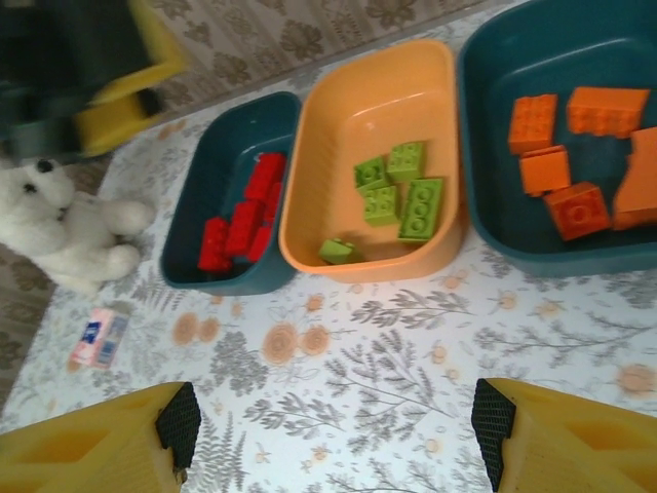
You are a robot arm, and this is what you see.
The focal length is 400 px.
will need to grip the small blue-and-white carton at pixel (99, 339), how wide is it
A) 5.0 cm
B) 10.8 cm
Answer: A
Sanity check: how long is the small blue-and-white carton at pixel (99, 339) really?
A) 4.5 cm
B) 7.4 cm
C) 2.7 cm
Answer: B
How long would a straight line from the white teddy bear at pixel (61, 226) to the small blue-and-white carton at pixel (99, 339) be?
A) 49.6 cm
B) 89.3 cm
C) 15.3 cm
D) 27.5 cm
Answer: C
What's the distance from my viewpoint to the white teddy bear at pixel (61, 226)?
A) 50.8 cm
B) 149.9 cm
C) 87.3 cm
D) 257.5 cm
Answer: A
